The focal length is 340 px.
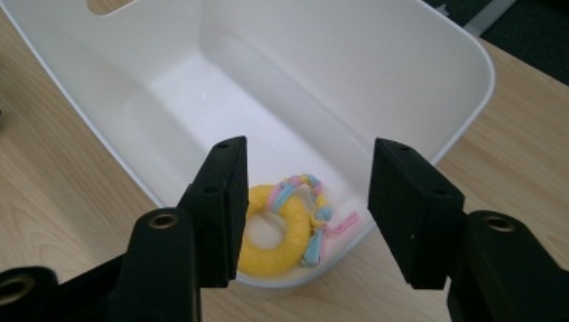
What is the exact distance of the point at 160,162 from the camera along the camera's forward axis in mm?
304

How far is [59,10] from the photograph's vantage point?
23.4 centimetres

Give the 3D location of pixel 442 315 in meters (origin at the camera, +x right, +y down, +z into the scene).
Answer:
(0.120, 0.117, 0.259)

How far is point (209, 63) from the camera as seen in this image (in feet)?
1.159

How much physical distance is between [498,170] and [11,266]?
0.423 meters

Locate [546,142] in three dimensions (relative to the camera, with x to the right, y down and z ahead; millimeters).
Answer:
(256, -18, 329)

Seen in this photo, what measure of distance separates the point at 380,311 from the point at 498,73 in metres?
0.283

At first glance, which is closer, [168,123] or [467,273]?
[467,273]

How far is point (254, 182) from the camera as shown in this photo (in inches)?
11.83

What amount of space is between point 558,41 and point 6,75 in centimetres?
164.6

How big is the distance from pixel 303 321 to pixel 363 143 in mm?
159

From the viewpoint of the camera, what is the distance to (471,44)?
194 millimetres

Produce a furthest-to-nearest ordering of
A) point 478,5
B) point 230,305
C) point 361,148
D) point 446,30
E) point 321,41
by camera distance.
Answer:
point 478,5
point 361,148
point 321,41
point 230,305
point 446,30

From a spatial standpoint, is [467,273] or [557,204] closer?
[467,273]

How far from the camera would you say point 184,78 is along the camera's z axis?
344 millimetres

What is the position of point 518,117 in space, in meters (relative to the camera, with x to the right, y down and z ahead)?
(0.237, -0.044, 0.340)

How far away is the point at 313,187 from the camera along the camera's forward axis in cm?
28.4

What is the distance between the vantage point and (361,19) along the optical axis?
0.247 m

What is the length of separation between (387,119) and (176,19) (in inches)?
8.50

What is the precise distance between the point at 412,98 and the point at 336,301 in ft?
0.541

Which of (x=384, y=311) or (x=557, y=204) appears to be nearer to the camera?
(x=384, y=311)

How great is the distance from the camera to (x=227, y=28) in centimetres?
35.3

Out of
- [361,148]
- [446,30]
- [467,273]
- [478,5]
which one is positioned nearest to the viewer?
[467,273]
